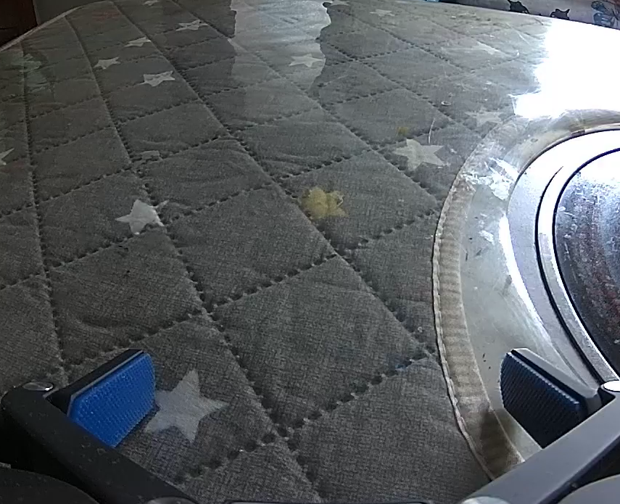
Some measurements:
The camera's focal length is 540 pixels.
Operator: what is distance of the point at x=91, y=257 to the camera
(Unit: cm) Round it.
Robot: Around 21 centimetres
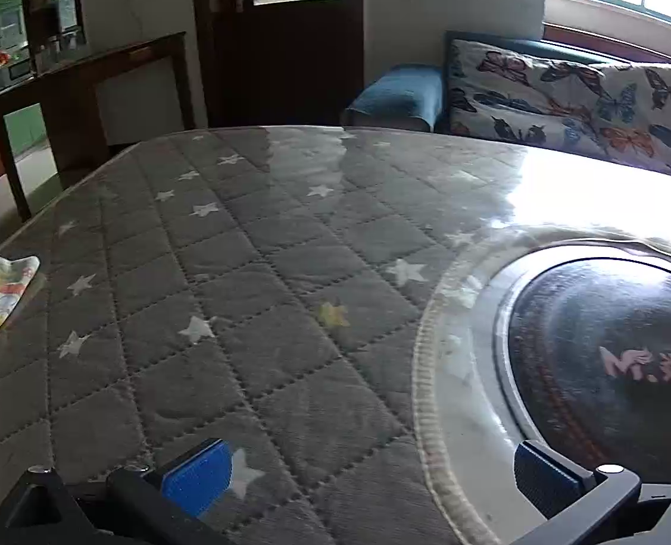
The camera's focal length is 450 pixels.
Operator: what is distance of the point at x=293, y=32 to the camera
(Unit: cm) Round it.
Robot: Around 202 centimetres
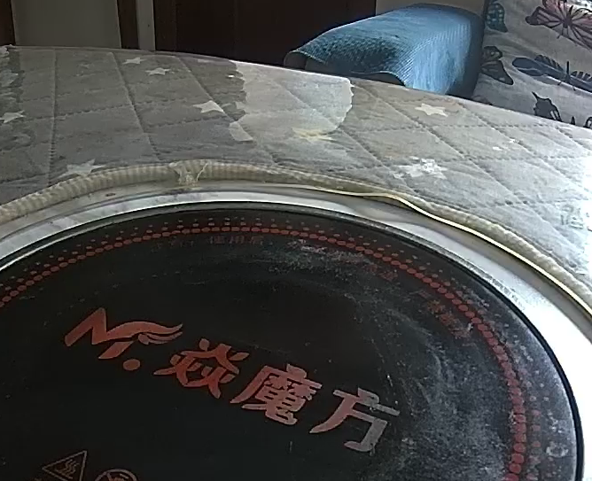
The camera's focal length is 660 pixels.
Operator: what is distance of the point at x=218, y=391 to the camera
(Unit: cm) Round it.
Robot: Around 20 centimetres
